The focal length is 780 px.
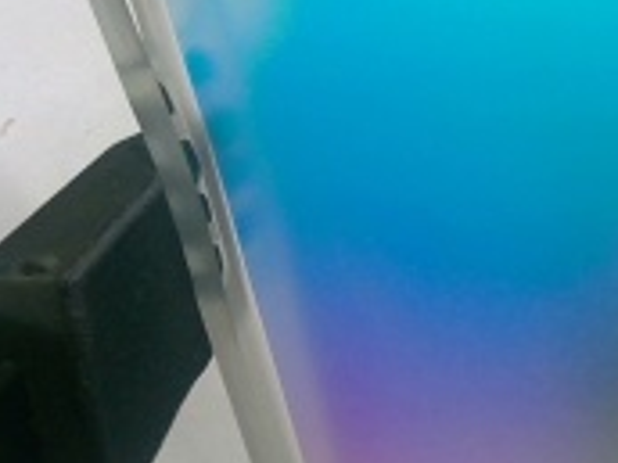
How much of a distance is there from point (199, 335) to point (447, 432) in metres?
0.030

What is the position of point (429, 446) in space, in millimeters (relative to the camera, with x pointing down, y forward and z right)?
(25, 93, 14)

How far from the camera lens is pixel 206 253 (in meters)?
0.084

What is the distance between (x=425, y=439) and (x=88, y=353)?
39 millimetres

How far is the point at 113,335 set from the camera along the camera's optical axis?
79 millimetres

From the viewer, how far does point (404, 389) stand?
0.290 feet

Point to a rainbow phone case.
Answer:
(573, 217)

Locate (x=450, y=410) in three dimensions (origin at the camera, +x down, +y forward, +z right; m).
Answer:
(0.020, 0.089, 0.016)

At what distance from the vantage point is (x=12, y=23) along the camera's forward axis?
364 mm

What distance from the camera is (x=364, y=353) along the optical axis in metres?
0.087

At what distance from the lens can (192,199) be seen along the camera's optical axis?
0.267 ft

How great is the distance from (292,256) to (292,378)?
0.017m

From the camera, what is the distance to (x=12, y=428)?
0.078m

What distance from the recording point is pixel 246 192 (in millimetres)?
79
